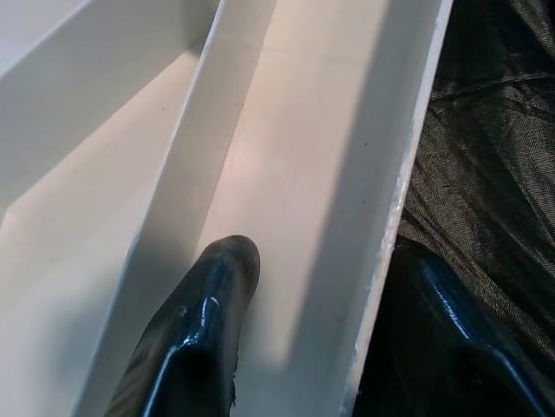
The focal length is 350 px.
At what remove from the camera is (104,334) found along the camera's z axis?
0.09 meters

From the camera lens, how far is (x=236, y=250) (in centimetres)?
9.4

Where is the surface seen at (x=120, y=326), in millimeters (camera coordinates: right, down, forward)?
(-40, 30, 88)

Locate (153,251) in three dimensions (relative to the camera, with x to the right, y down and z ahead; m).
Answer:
(-0.035, 0.012, 0.098)

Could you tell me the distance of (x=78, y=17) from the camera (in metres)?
0.12

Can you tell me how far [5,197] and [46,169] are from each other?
0.02 meters

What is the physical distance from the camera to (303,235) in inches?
4.60

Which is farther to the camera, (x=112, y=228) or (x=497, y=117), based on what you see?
(x=112, y=228)

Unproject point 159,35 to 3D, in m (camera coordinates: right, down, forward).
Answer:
(-0.048, -0.068, 0.138)

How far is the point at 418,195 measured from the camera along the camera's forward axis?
0.346 ft

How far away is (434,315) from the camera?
0.219ft

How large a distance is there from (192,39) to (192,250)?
8.8cm

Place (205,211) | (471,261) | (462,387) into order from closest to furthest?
1. (462,387)
2. (471,261)
3. (205,211)

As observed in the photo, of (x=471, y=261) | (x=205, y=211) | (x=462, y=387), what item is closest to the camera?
(x=462, y=387)

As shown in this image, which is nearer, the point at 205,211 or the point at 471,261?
the point at 471,261

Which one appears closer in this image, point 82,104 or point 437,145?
point 437,145

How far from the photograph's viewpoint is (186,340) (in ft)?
0.20

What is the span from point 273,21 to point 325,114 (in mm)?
48

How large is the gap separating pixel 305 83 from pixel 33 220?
127 mm

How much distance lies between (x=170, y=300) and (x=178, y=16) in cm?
11.4

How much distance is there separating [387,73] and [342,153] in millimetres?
33

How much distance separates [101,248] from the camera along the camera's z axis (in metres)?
0.14

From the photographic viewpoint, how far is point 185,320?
0.206ft
